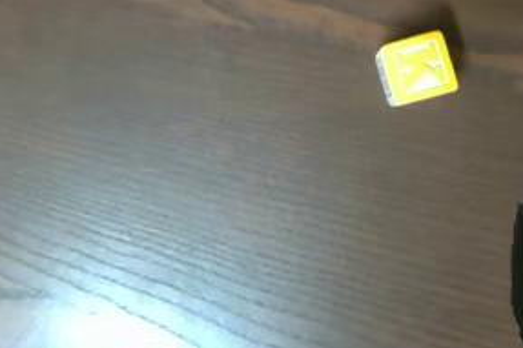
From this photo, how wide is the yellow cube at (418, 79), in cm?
approx. 3.3 cm
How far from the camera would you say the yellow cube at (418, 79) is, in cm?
approx. 28.9 cm
